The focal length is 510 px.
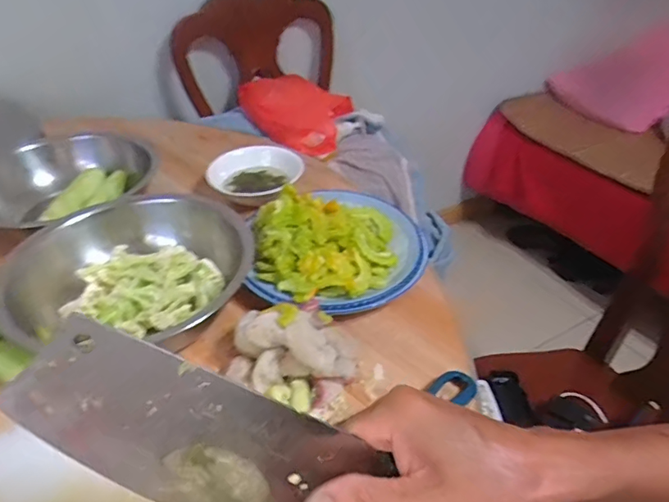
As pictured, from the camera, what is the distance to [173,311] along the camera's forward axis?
587mm

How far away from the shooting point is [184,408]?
0.249m

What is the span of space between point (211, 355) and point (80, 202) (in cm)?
37.4

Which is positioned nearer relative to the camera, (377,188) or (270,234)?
(270,234)

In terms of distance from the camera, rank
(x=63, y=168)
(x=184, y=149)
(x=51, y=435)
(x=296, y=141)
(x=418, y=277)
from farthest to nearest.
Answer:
(x=296, y=141), (x=184, y=149), (x=63, y=168), (x=418, y=277), (x=51, y=435)

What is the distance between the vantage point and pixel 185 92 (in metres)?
1.147

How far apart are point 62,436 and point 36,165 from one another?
0.654 metres

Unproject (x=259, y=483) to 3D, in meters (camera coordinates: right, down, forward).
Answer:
(-0.040, 0.124, 0.270)

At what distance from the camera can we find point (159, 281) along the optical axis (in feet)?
1.974

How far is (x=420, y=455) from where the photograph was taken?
25.8 cm

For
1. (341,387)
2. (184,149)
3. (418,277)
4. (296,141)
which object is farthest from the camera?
(296,141)

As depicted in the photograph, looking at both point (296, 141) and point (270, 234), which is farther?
point (296, 141)

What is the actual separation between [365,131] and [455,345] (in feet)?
2.321

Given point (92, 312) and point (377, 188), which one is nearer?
point (92, 312)

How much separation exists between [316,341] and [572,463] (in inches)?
10.65

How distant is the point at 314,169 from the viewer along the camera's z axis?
2.916ft

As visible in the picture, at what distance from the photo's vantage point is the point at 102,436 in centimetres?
24.5

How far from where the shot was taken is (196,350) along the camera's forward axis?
564mm

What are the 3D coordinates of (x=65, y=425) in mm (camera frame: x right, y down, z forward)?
(-127, 82, 240)

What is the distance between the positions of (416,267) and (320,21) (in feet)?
2.693

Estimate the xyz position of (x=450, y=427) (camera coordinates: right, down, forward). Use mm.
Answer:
(60, 91, 262)

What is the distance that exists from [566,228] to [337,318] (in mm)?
1203

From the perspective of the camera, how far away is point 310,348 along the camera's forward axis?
19.15 inches
